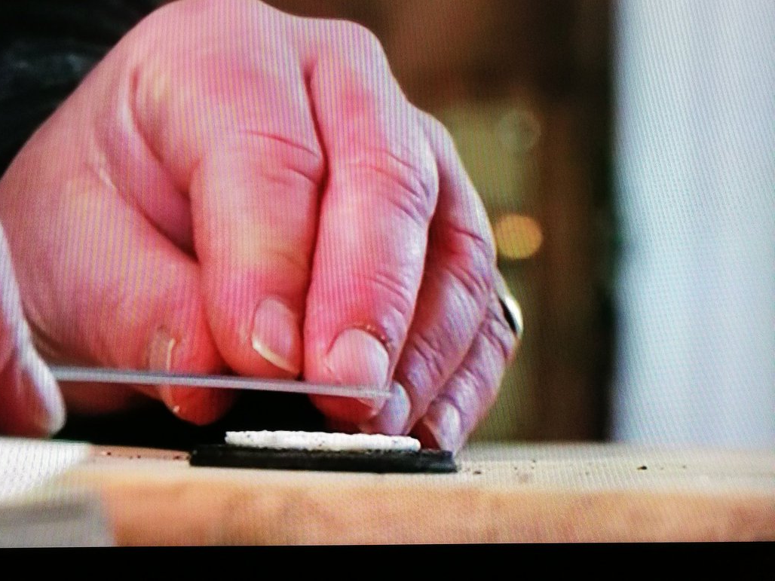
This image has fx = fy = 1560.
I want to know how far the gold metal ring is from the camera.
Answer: 35.9 cm.
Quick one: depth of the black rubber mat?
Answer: 32.2 cm.
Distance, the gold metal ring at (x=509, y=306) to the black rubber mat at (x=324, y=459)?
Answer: 6.4 cm.
